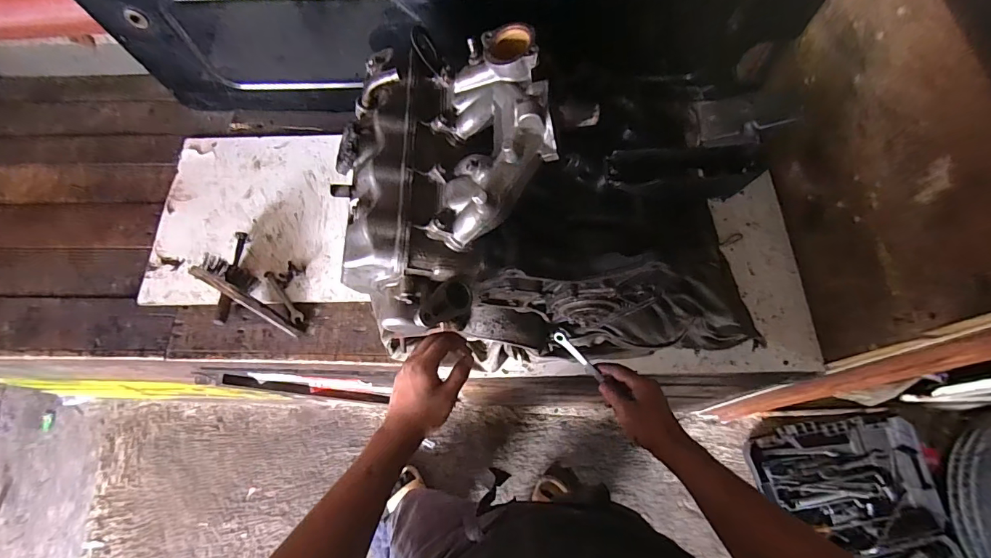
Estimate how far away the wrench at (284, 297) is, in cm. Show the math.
Edges: (266, 271), (302, 325)
Real size across the line of sight ≈ 11.5 cm
Size in pixels = √((302 − 266)² + (325 − 271)²) = 65 px
Focal length ≈ 440 px
Distance = focal length × real size ÷ size in pixels = 440 × 11.5 ÷ 65 = 77.8 cm
